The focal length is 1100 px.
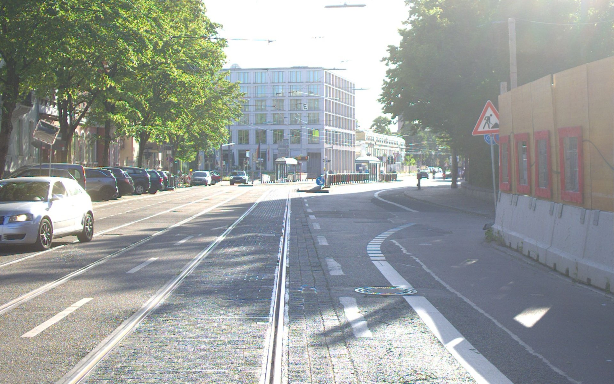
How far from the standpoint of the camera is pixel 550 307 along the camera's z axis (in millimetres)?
11933

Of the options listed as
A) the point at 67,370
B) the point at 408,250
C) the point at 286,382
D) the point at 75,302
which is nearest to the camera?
the point at 286,382

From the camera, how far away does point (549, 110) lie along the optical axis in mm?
18416

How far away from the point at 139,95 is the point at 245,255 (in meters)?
47.2

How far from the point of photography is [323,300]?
1221 centimetres

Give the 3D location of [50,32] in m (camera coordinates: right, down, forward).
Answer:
(-8.13, -4.94, 34.95)

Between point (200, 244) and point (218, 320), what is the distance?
33.2ft

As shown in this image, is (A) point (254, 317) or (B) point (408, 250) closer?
(A) point (254, 317)

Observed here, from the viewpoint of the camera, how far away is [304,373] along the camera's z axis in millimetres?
8086

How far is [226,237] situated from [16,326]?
41.6 feet

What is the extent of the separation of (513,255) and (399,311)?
25.9 feet

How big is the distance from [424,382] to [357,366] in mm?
687

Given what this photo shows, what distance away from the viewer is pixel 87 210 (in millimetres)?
22629

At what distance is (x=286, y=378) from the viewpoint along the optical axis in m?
7.74

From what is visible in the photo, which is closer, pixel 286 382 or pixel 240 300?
pixel 286 382

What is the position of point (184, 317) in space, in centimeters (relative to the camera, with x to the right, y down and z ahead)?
(-120, 129, 1097)

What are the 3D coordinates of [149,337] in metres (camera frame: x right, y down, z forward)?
(-1.38, 1.32, 9.73)

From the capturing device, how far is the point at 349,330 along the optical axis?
1019 centimetres

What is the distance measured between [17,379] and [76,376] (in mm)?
417

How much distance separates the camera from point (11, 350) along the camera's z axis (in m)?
8.95

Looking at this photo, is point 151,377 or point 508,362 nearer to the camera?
point 151,377

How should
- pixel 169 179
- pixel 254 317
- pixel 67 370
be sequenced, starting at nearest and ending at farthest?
pixel 67 370 → pixel 254 317 → pixel 169 179

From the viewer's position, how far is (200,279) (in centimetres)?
1455
